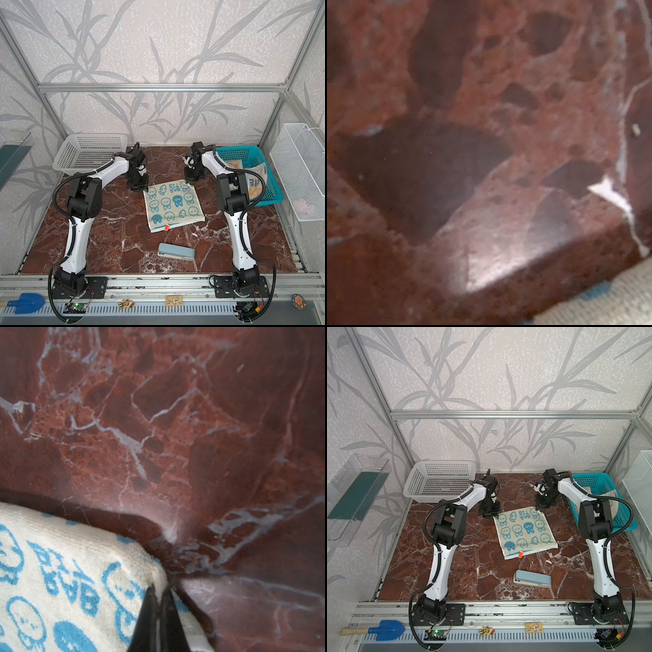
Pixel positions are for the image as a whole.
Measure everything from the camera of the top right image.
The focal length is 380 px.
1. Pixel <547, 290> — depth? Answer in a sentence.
From the look of it, pixel <547, 290> is 9.1 centimetres from the camera.
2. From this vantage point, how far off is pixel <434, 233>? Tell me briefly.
The camera is separated from pixel <434, 233> by 7.5 centimetres.
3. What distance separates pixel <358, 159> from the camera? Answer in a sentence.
Seen from the camera, pixel <358, 159> lies at a depth of 6.6 centimetres.
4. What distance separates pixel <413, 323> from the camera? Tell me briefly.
The range from the camera to pixel <413, 323> is 8.0 centimetres.
